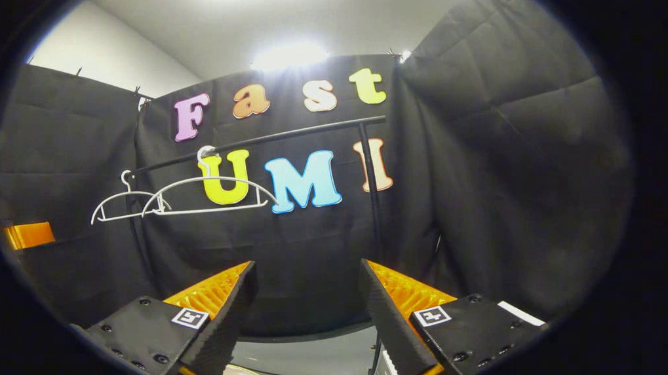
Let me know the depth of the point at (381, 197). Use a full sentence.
Relative to the camera, the point at (381, 197) sits at a depth of 111.0 cm.

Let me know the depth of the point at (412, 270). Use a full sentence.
Relative to the camera, the point at (412, 270) sits at a depth of 112.1 cm.

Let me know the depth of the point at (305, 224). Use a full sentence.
Relative to the camera, the point at (305, 224) sits at a depth of 106.0 cm.

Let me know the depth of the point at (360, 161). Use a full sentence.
Relative to the camera, the point at (360, 161) sits at a depth of 109.8 cm.

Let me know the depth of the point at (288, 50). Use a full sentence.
Relative to the camera, the point at (288, 50) sits at a depth of 199.0 cm.

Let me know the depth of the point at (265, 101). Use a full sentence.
Relative to the camera, the point at (265, 101) sits at a depth of 106.3 cm.

